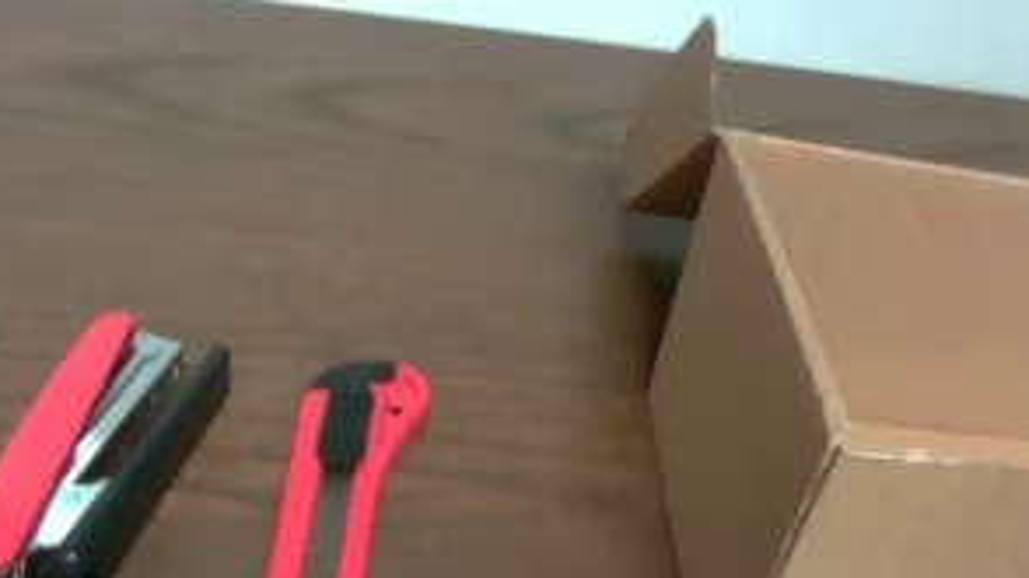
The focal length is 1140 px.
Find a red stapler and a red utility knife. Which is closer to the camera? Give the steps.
Red stapler: pixel (117, 418), depth ~ 29.8 cm
Red utility knife: pixel (365, 401), depth ~ 34.1 cm
Comparison: 29.8 < 34.1
Answer: red stapler
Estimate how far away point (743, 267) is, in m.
0.296
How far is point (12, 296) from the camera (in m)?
0.353
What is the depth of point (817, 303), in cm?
36.9
